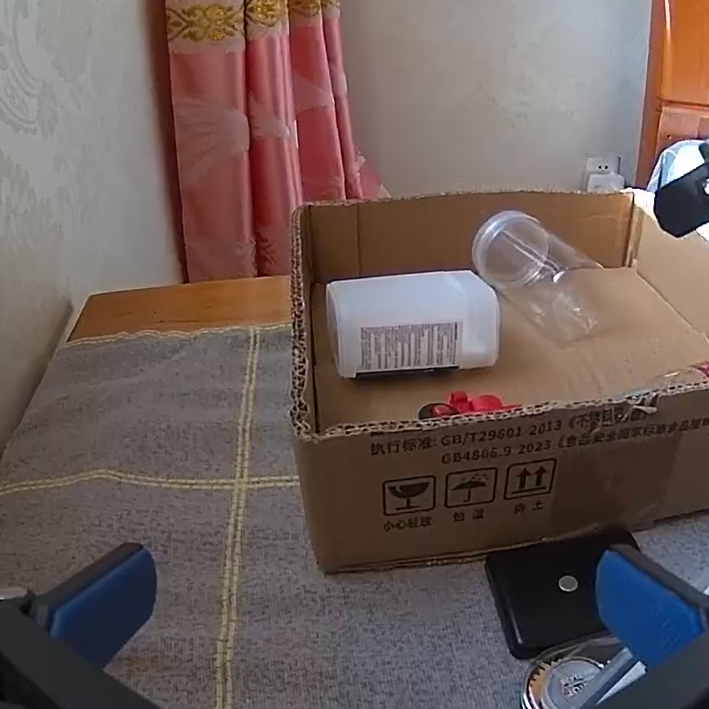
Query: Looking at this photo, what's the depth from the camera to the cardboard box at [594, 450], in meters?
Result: Around 0.256 m.
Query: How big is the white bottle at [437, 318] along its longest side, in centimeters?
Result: Around 8.6 cm.
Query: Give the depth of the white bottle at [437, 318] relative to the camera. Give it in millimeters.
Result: Around 339 mm.
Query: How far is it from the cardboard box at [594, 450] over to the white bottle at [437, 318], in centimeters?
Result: Around 11.5 cm.
